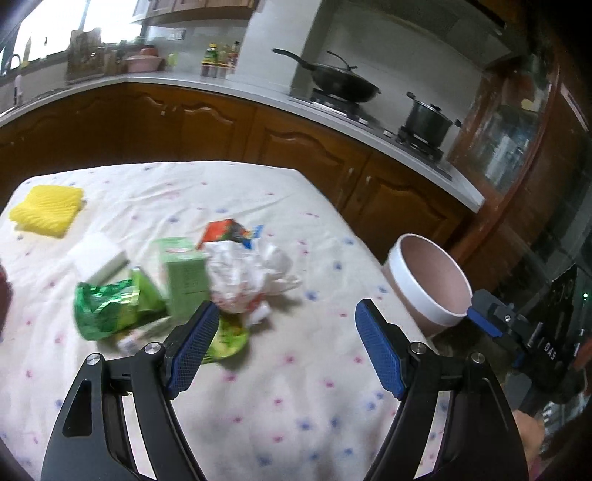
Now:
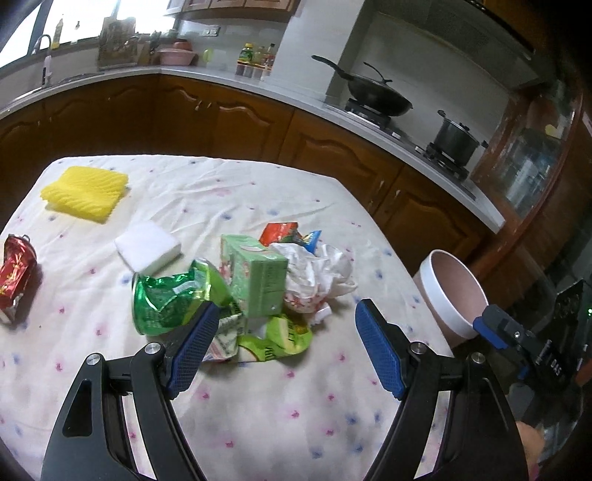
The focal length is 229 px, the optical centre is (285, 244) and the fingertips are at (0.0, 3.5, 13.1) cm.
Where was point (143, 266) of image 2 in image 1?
[89, 276]
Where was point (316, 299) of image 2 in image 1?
[242, 298]
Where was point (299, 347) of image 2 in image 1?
[233, 350]
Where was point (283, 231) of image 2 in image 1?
[222, 229]
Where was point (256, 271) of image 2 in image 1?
[173, 273]
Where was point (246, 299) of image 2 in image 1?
[171, 301]
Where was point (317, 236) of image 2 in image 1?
[258, 231]
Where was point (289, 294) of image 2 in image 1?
[215, 294]
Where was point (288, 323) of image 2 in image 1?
[223, 324]
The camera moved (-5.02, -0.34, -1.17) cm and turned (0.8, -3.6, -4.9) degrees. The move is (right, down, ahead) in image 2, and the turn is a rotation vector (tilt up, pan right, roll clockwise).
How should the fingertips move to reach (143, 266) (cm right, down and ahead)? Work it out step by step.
Match in image 1: (89, 276)
Lens distortion: too large to triangulate
Depth ~ 19.2 cm
Right of the camera ~ -13.8 cm
Down from the camera ~ 2.2 cm
From the fingertips = (right, down, depth) - fingertips = (-13.8, 2.2, 19.2) - (0.0, 3.5, 13.1) = (-13.8, -1.3, 6.1) cm
If I closed now, would that point be between the fingertips? no
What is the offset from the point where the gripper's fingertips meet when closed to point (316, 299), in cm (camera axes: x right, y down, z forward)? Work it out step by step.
Match in image 1: (242, 298)
Lens distortion: small
Without the rotation = (242, 298) rotated by (-0.8, 3.6, 4.9) degrees = (252, 298)
Parallax in x = 252 - 316 = -64 px
Pixels from centre = 252 - 285 = -33 px
Depth = (focal length * move right - pixels from centre * move ahead) / parallax = (229 * (-5.02) - (-33) * (-1.17)) / (-64) = (-1149.58 - 38.61) / (-64) = -1188.19 / (-64) = 18.6 cm
Right of the camera ~ 2.6 cm
Down from the camera ~ 4.6 cm
From the fingertips = (right, down, depth) - fingertips = (2.6, 4.6, 18.6) - (0.0, 3.5, 13.1) = (2.6, 1.1, 5.5) cm
If I closed now, would that point be between the fingertips? no
